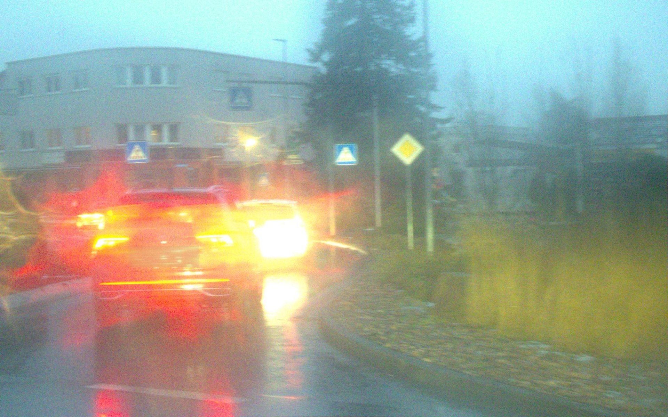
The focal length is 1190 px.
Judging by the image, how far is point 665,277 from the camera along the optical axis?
378 inches

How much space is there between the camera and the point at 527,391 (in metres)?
8.49

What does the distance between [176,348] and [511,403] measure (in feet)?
18.7

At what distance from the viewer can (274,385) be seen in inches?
943

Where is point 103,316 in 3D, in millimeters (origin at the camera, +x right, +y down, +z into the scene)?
(-2508, 1221, 13089)

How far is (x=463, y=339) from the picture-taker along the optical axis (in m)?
11.5

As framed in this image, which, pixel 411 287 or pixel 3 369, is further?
pixel 3 369

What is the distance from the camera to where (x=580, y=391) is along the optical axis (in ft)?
28.1

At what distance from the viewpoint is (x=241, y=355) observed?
13255 mm

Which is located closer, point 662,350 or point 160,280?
point 662,350

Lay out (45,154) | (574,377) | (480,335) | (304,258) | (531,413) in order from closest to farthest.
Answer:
(531,413), (574,377), (480,335), (304,258), (45,154)

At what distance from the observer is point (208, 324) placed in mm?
13154

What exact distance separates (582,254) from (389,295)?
5709 mm

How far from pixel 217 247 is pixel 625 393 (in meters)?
6.03

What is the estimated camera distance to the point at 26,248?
18697 mm

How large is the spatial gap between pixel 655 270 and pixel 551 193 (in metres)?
15.7

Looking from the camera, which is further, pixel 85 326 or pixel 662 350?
pixel 85 326

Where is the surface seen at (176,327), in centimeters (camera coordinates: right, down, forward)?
(-172, 136, 1317)

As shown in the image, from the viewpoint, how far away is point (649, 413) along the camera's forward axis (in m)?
7.53

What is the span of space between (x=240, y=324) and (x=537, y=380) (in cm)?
512

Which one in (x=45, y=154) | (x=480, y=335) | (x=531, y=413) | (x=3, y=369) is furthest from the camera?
(x=45, y=154)

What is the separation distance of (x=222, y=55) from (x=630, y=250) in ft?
221

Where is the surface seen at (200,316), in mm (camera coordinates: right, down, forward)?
(-1439, 1224, 13121)
